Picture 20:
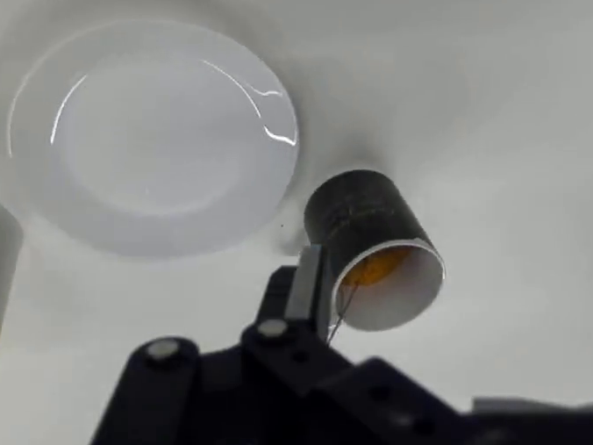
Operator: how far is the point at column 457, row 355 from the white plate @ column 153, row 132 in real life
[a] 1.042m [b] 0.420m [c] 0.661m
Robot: b
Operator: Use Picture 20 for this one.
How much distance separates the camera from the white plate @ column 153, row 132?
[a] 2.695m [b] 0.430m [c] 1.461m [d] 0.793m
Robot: b
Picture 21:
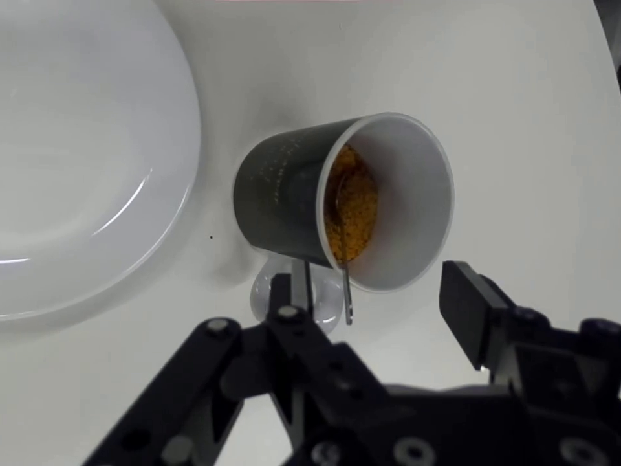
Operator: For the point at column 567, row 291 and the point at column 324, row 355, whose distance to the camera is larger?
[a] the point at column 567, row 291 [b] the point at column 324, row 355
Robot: a
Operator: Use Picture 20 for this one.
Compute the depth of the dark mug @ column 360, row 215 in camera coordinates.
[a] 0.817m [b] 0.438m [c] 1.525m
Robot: b
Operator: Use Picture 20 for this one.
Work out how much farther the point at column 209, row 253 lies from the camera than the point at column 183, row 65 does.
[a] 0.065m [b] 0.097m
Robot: b
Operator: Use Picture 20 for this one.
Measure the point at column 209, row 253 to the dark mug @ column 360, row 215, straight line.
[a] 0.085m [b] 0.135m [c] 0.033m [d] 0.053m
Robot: b
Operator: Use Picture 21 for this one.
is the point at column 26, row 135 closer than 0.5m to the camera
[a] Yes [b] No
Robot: a
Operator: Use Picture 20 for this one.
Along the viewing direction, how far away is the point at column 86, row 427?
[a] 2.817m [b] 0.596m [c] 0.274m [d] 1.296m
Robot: b
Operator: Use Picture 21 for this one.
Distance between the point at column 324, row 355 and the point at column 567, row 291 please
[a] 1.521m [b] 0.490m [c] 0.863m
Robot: b
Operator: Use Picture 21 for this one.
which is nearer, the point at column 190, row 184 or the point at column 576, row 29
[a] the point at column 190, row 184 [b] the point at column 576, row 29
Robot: a
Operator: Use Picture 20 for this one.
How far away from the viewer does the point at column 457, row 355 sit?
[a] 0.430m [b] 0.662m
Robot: b
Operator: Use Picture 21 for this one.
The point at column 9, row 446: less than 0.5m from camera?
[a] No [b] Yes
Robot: b
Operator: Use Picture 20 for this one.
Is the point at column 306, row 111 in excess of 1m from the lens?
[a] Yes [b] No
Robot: b
